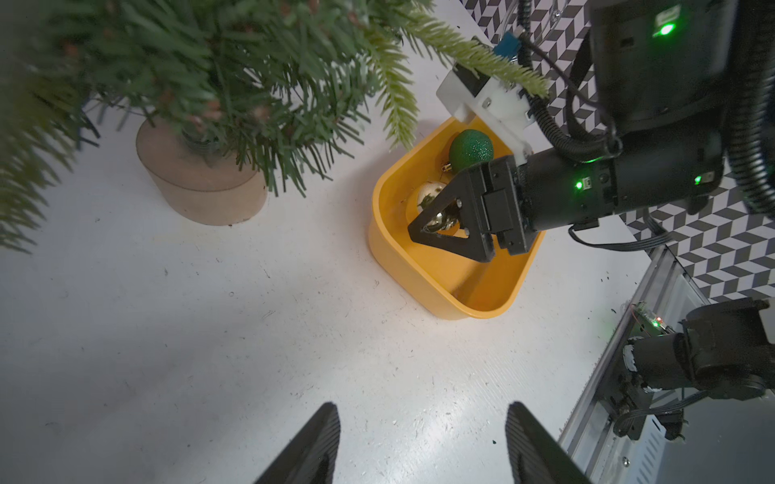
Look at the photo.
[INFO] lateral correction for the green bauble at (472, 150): right
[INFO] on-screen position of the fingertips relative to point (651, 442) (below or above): above
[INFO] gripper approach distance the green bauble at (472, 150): 296mm
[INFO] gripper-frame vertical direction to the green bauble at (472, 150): up
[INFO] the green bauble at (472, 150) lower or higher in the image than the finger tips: higher
